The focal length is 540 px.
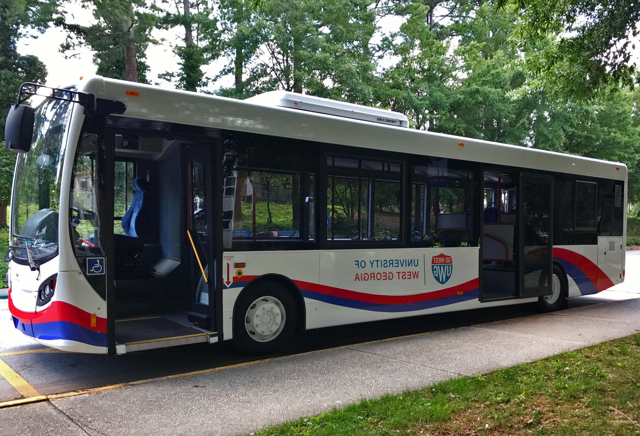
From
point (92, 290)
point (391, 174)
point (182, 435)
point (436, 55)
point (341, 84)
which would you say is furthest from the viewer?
point (436, 55)

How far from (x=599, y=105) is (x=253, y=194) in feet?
77.3

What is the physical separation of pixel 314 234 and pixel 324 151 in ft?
3.67

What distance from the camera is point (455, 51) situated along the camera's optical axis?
22219mm

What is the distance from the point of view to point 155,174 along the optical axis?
25.8ft

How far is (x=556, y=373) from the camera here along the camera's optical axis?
5754 mm

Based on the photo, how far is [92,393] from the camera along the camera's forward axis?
203 inches

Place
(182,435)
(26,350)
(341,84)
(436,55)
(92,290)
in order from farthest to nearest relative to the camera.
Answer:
(436,55) → (341,84) → (26,350) → (92,290) → (182,435)

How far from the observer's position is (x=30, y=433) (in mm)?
4152

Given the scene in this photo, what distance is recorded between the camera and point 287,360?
6.53 m

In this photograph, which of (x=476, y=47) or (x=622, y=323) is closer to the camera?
(x=622, y=323)

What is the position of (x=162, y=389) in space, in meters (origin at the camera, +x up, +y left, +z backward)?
(-1.66, 1.52, -5.26)

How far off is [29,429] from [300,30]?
1527cm

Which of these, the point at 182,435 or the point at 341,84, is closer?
the point at 182,435

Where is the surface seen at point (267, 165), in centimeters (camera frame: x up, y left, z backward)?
(65, 66, -675)

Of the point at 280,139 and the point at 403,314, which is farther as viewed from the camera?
the point at 403,314

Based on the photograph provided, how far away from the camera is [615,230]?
38.8ft

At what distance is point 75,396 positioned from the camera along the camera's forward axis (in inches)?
199

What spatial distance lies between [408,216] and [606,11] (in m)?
4.87

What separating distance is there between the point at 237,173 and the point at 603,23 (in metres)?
6.79

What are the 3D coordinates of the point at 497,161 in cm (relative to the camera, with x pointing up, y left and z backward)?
(99, -311, -952)

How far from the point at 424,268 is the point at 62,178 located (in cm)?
526

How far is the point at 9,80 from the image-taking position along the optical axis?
18438 millimetres
